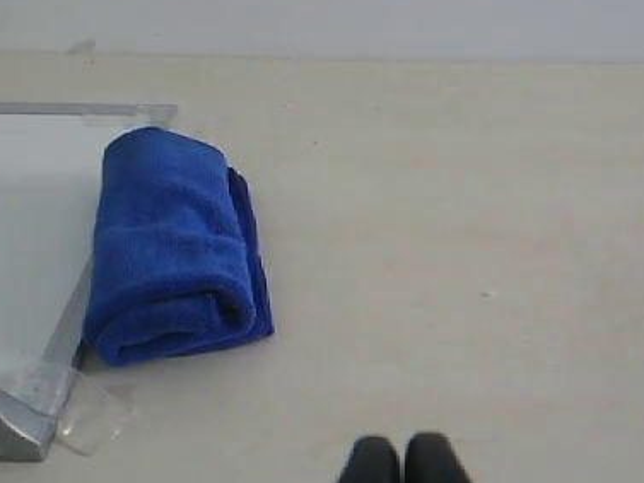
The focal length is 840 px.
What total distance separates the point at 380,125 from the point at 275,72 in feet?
0.380

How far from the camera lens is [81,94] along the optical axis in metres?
0.622

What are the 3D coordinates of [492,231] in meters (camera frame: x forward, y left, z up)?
(0.470, -0.097, 0.006)

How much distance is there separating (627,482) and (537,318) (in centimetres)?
10.3

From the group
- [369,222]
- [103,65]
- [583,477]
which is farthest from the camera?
[103,65]

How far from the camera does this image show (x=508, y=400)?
1.190 feet

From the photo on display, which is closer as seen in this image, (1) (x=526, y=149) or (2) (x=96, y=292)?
(2) (x=96, y=292)

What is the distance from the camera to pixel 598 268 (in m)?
0.439

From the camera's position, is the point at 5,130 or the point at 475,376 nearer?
the point at 475,376

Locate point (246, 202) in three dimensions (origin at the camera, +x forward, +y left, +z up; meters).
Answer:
(0.480, 0.042, 0.022)

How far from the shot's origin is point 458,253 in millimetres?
454

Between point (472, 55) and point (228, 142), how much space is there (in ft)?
0.723

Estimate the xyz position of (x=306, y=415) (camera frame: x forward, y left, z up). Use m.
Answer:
(0.360, 0.007, -0.074)

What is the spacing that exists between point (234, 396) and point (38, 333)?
0.102 m

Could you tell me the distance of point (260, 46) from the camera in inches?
26.22

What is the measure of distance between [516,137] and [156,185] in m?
0.251

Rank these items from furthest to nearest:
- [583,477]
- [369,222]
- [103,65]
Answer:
[103,65]
[369,222]
[583,477]

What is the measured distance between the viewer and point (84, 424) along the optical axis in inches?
14.26

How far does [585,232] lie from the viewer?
46.8cm

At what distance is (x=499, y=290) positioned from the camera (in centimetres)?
42.7

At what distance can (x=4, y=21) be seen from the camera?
66.3 centimetres

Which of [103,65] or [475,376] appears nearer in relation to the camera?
[475,376]

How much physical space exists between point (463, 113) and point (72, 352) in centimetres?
32.4
